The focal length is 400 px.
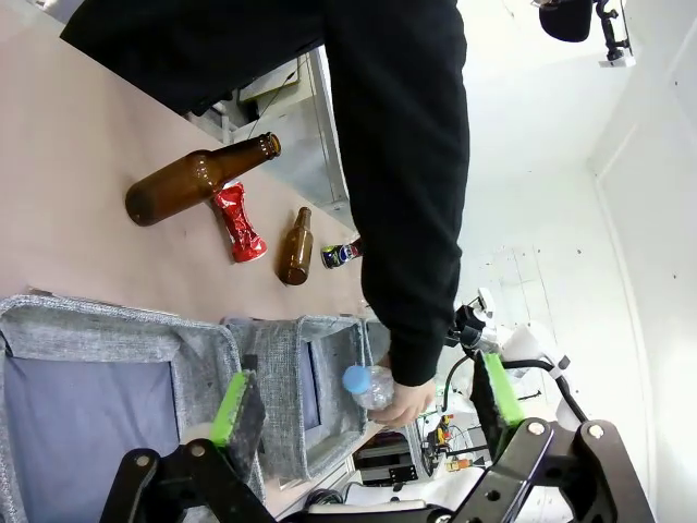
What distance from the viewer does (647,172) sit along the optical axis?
2.226 meters

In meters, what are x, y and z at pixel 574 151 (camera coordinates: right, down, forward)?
(2.027, -1.032, 3.047)

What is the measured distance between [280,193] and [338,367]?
0.368m

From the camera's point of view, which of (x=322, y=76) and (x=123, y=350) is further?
(x=322, y=76)

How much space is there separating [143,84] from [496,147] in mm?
2871

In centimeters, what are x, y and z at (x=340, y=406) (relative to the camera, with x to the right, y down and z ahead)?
(-1.5, 26.6, 72.2)

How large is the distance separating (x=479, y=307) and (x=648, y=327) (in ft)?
10.004

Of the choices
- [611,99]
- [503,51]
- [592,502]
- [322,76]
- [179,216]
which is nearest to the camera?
[592,502]

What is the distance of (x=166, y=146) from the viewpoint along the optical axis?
490 mm

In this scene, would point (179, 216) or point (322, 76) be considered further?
point (322, 76)

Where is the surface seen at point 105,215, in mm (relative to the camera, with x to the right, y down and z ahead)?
(-263, -56, 369)

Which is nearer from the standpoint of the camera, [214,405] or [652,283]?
[214,405]

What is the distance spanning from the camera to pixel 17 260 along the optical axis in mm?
259

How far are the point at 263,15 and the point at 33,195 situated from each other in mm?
335

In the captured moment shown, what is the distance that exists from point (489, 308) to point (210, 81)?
0.786 metres

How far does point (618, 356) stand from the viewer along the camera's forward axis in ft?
9.972

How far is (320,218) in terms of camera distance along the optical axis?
986mm

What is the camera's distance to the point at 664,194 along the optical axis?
2.076 m

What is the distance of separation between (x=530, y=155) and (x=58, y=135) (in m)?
3.410

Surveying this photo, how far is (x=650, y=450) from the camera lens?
9.087ft

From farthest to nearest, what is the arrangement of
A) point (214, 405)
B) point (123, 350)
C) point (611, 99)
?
point (611, 99), point (214, 405), point (123, 350)

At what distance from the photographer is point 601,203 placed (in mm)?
3224

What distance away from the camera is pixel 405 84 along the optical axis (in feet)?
1.100
